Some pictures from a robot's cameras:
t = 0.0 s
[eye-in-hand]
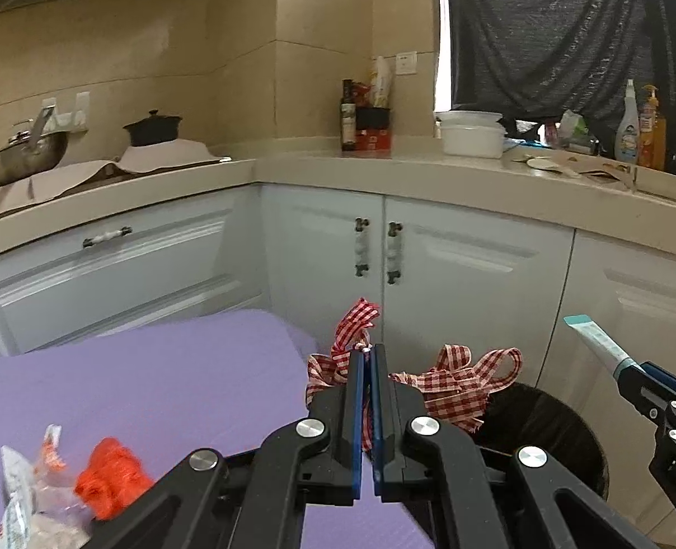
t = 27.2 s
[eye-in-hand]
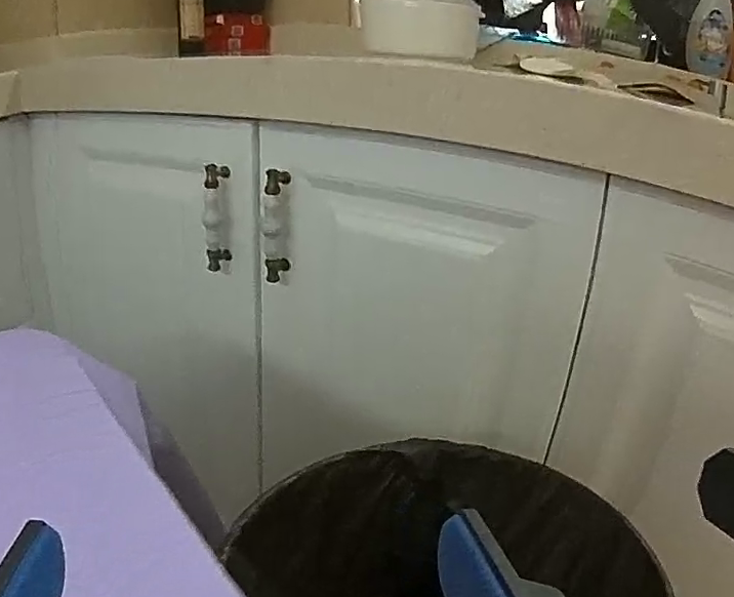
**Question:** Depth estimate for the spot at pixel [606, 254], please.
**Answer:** about 49 cm

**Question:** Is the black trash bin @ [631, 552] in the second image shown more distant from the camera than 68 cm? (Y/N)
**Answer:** N

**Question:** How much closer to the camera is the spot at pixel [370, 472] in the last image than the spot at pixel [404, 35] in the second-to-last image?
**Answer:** 57 cm

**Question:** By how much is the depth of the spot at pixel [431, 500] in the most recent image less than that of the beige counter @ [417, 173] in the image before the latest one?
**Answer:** 9 cm

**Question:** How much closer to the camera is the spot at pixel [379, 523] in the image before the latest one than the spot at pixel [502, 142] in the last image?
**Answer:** 31 cm

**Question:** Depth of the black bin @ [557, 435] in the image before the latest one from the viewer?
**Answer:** about 32 cm

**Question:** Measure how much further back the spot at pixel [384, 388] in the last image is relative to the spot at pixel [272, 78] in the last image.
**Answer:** about 9 cm

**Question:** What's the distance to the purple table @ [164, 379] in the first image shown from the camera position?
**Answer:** about 31 cm

